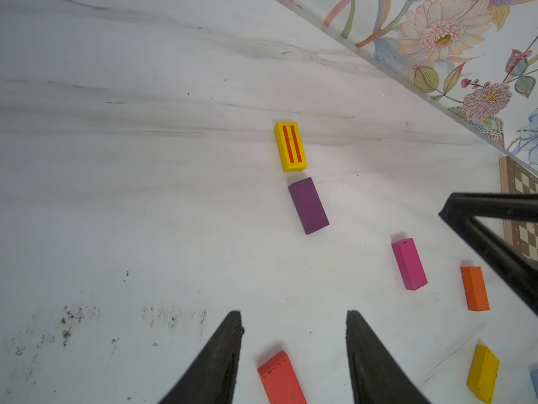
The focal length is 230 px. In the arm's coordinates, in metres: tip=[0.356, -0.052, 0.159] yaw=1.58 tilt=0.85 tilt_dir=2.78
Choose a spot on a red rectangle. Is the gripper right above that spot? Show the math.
Red rectangle: pixel (281, 379)
Where the gripper would land: (237, 295)
Offset right in the image: about 0.043 m
Offset up in the image: about -0.069 m
Image right, in the arm's axes = (cos(yaw), sin(yaw)) = (cos(1.58), sin(1.58)) = (-0.009, 1.000)
Image up, in the arm's axes = (-sin(yaw), cos(yaw)) = (-1.000, -0.009)
Move = offset right * image right + offset up * image up = 0.043 * (-0.009, 1.000) + (-0.069) * (-1.000, -0.009) = (0.069, 0.044) m
Goal = tip + move = (0.356, -0.052) + (0.069, 0.044) = (0.425, -0.008) m
Length of the move = sqrt(0.069^2 + 0.044^2) = 0.082 m
Lined up (within 0.02 m)? 0.082 >= 0.02, so no
